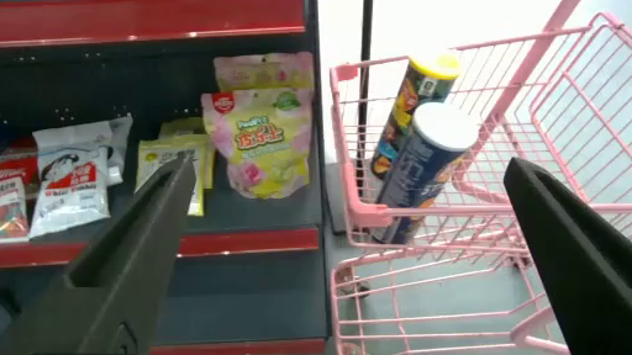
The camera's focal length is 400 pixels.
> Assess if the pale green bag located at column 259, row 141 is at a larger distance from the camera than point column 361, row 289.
No
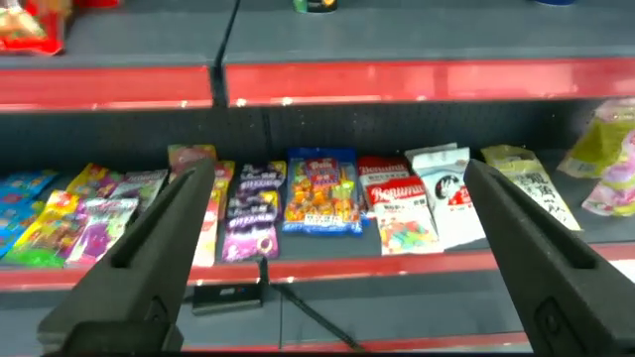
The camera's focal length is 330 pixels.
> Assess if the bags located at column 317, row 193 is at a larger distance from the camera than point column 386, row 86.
Yes
